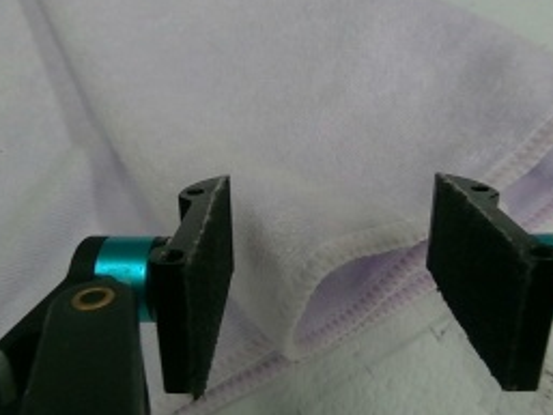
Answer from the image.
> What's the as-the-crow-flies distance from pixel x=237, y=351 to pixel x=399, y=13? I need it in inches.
About 5.9 inches apart.
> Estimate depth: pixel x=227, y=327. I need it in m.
It's 0.131 metres away.
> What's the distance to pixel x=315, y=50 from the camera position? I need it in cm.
It's roughly 19.3 centimetres from the lens.
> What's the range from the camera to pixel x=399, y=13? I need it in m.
I'd estimate 0.193 metres.
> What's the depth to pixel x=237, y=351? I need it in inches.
Around 5.2 inches.
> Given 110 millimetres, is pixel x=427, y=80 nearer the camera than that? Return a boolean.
False
